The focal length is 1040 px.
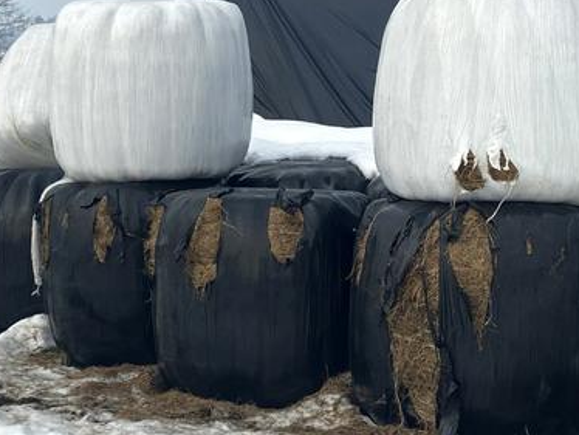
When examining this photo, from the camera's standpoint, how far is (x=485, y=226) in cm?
328

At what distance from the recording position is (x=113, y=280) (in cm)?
433

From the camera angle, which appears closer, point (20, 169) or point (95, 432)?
point (95, 432)

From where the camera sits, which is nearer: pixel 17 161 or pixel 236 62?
pixel 236 62

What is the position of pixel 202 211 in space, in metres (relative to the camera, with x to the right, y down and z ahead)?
(-0.33, -0.02, 3.86)

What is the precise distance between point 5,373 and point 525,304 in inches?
92.0

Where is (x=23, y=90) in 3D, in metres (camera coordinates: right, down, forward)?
(-1.35, -0.65, 5.27)

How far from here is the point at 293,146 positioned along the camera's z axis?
5509 millimetres

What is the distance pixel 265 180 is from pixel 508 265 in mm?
1700

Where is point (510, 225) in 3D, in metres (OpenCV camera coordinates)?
(0.69, 0.02, 3.27)

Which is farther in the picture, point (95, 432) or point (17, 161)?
point (17, 161)

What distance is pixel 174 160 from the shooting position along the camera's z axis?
4.44 m

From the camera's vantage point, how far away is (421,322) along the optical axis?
3.35 meters

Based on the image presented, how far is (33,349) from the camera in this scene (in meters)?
4.82

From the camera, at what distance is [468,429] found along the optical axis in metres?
3.34

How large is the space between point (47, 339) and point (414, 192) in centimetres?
218

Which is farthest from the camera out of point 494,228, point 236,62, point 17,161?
point 17,161

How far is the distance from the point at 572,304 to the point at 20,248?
2.79 meters

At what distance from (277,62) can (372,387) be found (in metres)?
4.54

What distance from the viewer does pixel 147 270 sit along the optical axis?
13.8 ft

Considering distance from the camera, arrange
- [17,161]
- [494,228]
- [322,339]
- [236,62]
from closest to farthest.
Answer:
[494,228] → [322,339] → [236,62] → [17,161]

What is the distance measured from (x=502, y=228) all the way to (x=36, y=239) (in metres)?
2.26

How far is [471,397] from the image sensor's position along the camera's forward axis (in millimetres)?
3301
